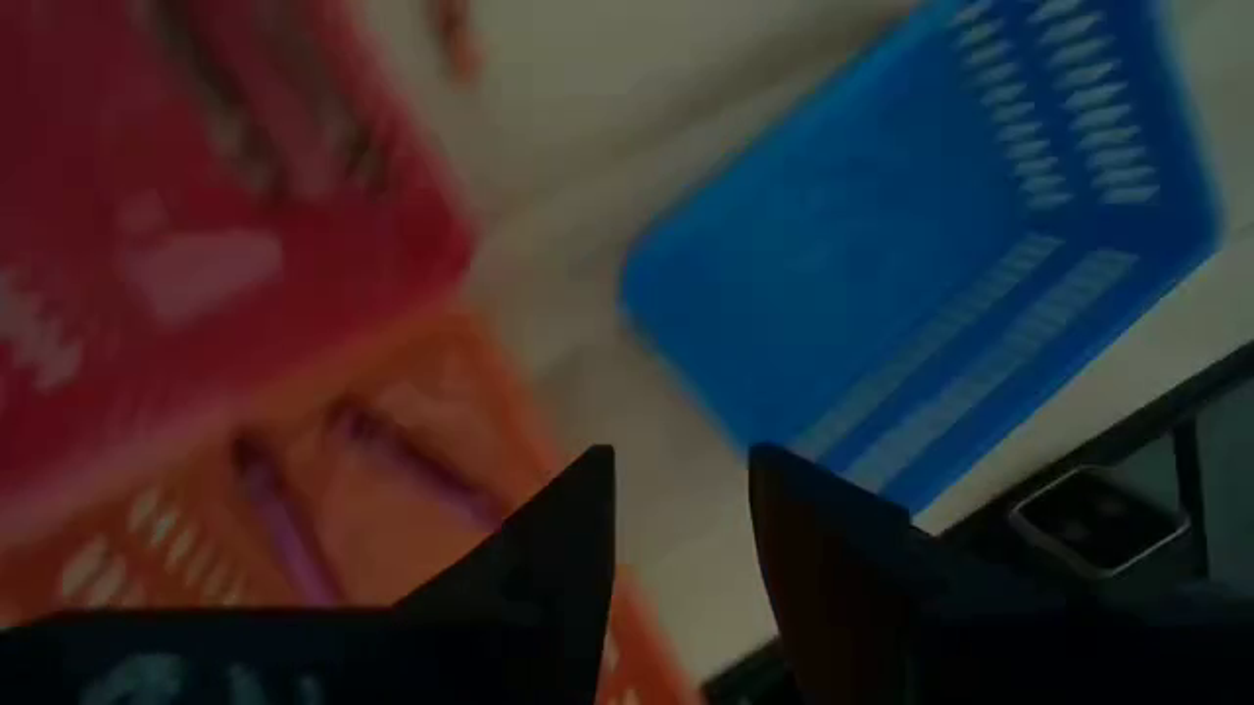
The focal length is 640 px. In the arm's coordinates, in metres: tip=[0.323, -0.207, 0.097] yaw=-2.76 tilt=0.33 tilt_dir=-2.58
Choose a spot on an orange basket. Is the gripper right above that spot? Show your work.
Orange basket: at (373, 488)
Going straight down, the gripper lands at: (562, 333)
Offset right in the picture ≈ -0.061 m
Offset up in the picture ≈ -0.045 m
Picture right, in the arm's axes = (cos(yaw), sin(yaw)) = (cos(-2.76), sin(-2.76)) = (-0.928, -0.372)
Picture up, in the arm's axes = (-sin(yaw), cos(yaw)) = (0.372, -0.928)
Move = offset right × picture right + offset up × picture up = -0.061 × (-0.928, -0.372) + (-0.045) × (0.372, -0.928) = (0.040, 0.064) m
Target = tip + move = (0.323, -0.207) + (0.040, 0.064) = (0.363, -0.143) m
Length of the move = √(0.040² + 0.064²) = 0.075 m
Lined up (within 0.02 m)? 0.075 ≥ 0.02, so no
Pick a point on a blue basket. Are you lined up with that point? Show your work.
Blue basket: at (939, 234)
Going straight down, the gripper lands at: (562, 333)
Offset right in the picture ≈ 0.137 m
Offset up in the picture ≈ 0.027 m
Picture right, in the arm's axes = (cos(yaw), sin(yaw)) = (cos(-2.76), sin(-2.76)) = (-0.928, -0.372)
Picture up, in the arm's axes = (-sin(yaw), cos(yaw)) = (0.372, -0.928)
Move = offset right × picture right + offset up × picture up = 0.137 × (-0.928, -0.372) + 0.027 × (0.372, -0.928) = (-0.117, -0.076) m
Target = tip + move = (0.323, -0.207) + (-0.117, -0.076) = (0.206, -0.283) m
Length of the move = √((-0.117)² + (-0.076)²) = 0.140 m
Lined up (within 0.02 m)? 0.140 ≥ 0.02, so no
